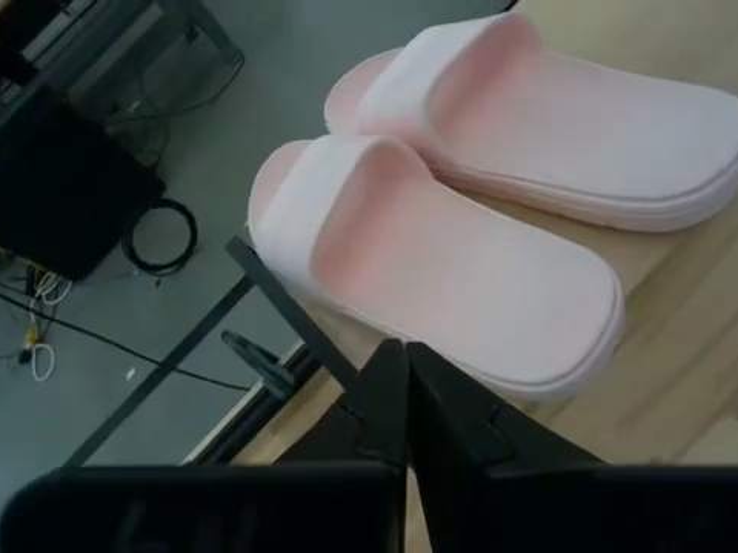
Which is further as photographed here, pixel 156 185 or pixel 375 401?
pixel 156 185

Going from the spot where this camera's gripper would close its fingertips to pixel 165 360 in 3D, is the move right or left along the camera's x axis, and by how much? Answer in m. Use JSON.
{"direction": "left", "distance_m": 0.719}

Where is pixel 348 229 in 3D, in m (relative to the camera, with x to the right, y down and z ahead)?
(-0.012, -0.025, 0.272)

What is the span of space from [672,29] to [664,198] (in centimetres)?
14.3

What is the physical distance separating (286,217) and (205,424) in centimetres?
140.0

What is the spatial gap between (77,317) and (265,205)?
2.06 meters

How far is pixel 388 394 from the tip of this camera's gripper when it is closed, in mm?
33

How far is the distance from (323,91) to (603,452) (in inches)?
76.85

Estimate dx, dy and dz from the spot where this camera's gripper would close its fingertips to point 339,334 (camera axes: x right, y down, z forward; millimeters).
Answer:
(-25, 14, 181)

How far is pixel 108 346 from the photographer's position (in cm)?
186.1

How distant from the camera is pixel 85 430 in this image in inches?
67.39

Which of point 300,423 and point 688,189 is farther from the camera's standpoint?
point 300,423

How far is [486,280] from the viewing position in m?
0.24

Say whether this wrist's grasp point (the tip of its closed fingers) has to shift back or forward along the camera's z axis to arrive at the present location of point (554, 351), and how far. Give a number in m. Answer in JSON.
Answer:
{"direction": "forward", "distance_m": 0.104}

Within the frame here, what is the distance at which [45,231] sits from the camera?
1.89 m

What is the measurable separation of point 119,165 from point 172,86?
0.79m

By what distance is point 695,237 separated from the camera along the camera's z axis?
38.0cm

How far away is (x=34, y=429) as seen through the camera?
1.82 meters

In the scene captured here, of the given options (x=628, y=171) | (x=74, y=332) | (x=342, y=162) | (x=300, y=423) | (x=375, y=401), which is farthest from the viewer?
(x=74, y=332)

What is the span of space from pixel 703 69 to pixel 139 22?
2.75 metres

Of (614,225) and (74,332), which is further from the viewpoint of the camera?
(74,332)

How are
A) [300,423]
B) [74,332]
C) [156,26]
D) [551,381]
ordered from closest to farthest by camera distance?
[551,381]
[300,423]
[74,332]
[156,26]

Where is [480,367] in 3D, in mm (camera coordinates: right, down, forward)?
(50, 41, 225)

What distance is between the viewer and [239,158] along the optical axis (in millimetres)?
2070

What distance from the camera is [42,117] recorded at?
68.78 inches

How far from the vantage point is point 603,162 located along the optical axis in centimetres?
24.4

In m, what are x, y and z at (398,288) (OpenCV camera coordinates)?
(0.016, 0.006, 0.263)
